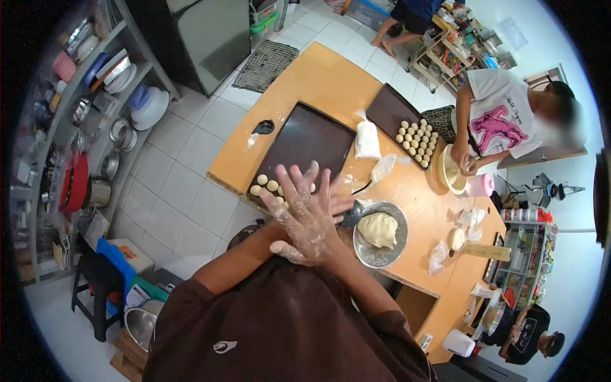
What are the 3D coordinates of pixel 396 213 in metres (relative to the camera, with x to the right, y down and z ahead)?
(0.300, 0.052, 0.636)

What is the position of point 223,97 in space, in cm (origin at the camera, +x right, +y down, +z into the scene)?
(-66.5, -77.2, 124.6)

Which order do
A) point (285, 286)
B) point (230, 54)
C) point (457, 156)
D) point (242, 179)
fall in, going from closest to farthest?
point (285, 286), point (242, 179), point (457, 156), point (230, 54)

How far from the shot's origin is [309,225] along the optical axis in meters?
0.287

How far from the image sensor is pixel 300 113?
62.8 centimetres

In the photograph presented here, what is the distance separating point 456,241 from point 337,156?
0.732 metres

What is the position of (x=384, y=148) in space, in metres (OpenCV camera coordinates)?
(0.293, -0.199, 0.720)

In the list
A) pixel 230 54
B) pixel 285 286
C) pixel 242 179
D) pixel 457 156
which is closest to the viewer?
pixel 285 286

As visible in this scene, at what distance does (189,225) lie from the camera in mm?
1164

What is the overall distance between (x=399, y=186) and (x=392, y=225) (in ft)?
0.597

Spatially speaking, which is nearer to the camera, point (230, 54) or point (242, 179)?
point (242, 179)

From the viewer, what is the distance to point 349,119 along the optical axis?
67.5 centimetres

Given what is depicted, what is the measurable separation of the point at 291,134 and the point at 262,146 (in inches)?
4.11

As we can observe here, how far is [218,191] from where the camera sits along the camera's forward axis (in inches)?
47.02

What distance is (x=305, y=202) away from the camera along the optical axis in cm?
28.8

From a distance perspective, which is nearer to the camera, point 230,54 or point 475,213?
point 475,213

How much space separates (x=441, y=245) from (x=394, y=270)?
0.256 meters

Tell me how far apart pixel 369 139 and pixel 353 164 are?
0.110 m

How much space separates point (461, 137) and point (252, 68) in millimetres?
1549

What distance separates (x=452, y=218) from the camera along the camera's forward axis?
2.611 feet

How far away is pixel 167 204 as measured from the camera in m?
1.150

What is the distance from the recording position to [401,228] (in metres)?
0.637

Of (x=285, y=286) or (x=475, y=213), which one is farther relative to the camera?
(x=475, y=213)
